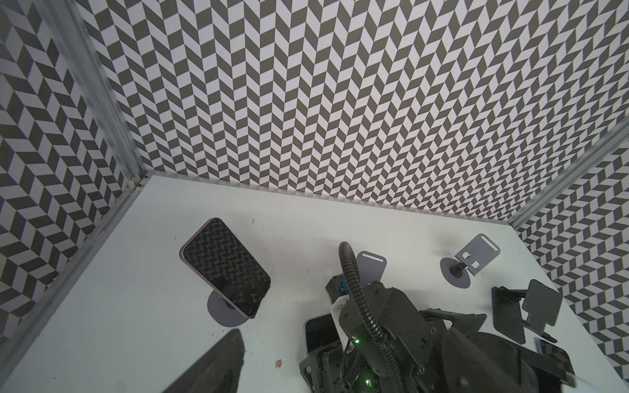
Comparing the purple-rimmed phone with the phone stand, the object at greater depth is the phone stand.
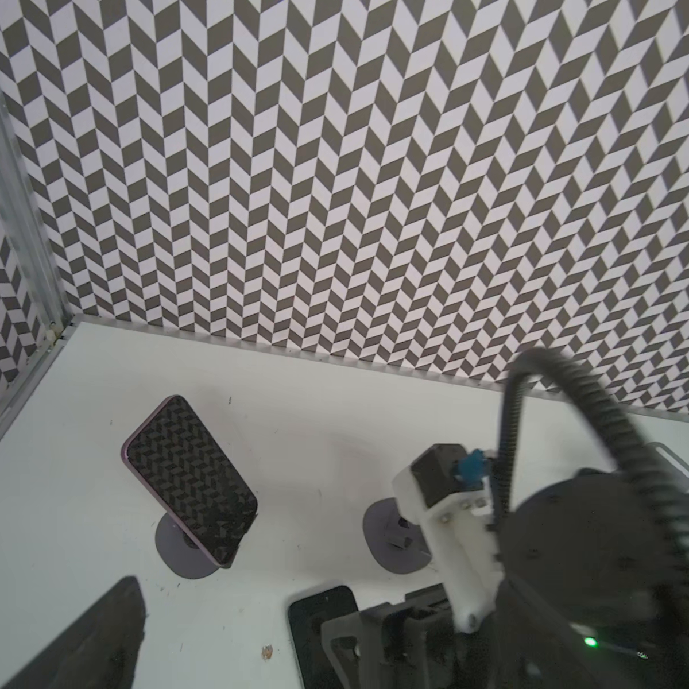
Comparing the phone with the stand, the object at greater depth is the stand.
